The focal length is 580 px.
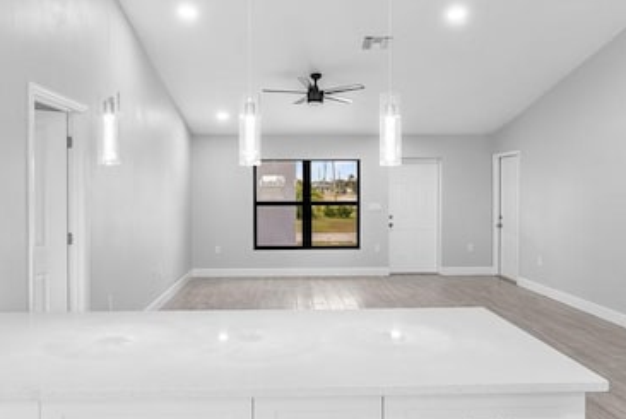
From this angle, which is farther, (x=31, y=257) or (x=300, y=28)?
(x=300, y=28)

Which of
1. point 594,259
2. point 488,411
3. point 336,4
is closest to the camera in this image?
point 488,411

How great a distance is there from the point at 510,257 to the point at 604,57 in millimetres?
3762

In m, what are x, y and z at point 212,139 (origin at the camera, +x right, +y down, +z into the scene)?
(-1.61, -1.13, 9.28)

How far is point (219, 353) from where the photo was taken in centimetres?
193

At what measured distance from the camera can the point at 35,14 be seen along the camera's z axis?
3306mm

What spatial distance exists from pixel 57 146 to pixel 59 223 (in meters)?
0.54

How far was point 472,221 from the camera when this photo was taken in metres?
9.44

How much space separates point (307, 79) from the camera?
22.5ft

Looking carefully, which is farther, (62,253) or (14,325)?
(62,253)

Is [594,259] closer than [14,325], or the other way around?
[14,325]

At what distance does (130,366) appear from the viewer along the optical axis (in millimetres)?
1771

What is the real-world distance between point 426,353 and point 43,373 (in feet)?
3.94

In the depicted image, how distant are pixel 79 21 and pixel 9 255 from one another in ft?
6.08

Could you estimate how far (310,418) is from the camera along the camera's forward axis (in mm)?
1655

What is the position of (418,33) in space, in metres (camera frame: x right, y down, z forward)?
(1.07, -1.80, 5.85)

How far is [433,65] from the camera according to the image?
6671 millimetres

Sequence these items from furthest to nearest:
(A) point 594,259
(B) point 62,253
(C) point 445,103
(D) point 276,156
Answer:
(D) point 276,156 > (C) point 445,103 > (A) point 594,259 > (B) point 62,253

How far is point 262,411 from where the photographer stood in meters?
1.64

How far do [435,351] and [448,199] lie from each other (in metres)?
7.72

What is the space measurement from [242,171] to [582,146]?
4990mm

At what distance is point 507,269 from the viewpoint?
9085mm

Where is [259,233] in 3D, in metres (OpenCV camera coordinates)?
(-0.88, 0.39, 9.43)
